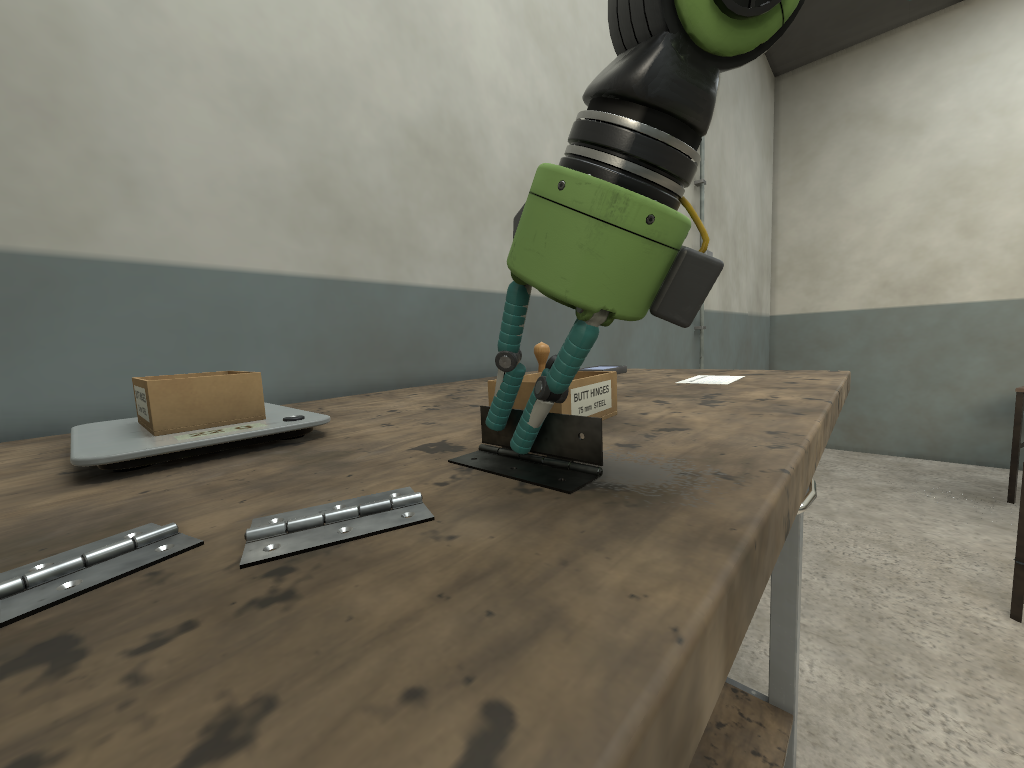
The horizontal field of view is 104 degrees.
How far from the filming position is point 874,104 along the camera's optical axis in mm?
2853

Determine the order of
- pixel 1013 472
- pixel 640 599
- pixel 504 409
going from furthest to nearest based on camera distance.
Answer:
pixel 1013 472 > pixel 504 409 > pixel 640 599

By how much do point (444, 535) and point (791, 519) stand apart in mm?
200

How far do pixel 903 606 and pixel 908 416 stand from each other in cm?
221.6

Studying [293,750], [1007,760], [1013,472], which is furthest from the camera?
[1013,472]

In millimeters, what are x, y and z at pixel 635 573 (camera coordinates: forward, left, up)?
(135, -42, -64)

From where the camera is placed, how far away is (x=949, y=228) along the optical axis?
8.789 ft

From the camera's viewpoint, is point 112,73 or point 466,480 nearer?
point 466,480

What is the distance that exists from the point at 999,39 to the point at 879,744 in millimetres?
3961

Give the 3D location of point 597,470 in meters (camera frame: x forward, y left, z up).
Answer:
(0.228, -0.049, -0.049)

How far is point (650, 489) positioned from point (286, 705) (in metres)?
0.172

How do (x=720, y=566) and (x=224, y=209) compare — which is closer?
(x=720, y=566)

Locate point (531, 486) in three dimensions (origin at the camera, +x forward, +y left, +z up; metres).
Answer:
(0.221, -0.011, -0.057)

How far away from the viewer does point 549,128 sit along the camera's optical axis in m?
1.095

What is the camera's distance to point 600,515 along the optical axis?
0.593ft

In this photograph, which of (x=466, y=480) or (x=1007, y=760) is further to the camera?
(x=1007, y=760)

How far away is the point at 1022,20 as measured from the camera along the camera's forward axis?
2.395 m

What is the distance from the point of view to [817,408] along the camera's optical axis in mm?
398

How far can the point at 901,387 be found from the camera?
9.573ft

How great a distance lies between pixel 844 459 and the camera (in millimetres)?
2963

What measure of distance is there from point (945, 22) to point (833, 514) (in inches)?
128.90

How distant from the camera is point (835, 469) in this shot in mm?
2764

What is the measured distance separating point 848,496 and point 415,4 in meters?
2.979
